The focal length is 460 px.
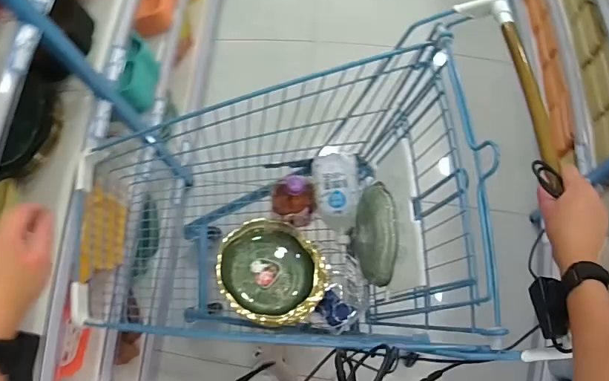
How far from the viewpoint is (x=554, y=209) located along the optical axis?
503mm

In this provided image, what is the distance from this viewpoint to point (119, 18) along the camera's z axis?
0.990 meters

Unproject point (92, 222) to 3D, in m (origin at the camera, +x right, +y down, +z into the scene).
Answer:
(-0.433, 0.062, 0.866)

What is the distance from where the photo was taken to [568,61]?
1.221m

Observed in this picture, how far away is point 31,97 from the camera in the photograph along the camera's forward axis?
2.585 feet

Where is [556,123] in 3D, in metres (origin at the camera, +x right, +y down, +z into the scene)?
(0.839, -0.230, 1.322)

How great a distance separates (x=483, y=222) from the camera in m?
0.582

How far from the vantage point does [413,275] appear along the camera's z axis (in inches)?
29.62

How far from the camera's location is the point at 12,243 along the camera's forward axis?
0.396 m

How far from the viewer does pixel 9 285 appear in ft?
1.241

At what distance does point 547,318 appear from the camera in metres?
0.452

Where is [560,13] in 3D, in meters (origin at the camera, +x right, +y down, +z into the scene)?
(0.869, -0.577, 1.240)
